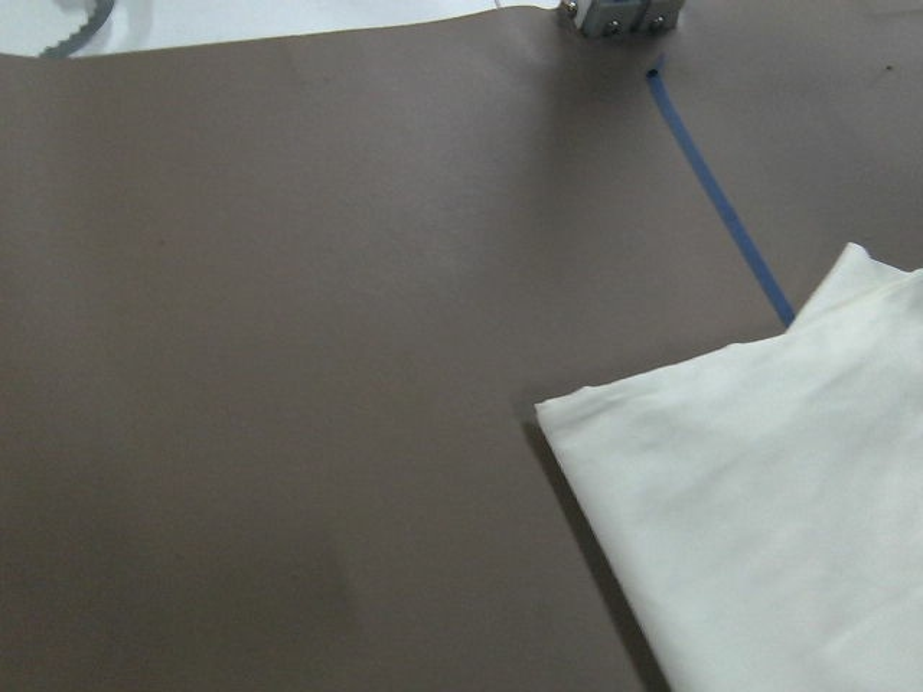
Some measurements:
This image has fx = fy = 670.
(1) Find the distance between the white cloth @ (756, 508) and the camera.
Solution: The z-distance from the camera to the white cloth @ (756, 508) is 28.4 centimeters.
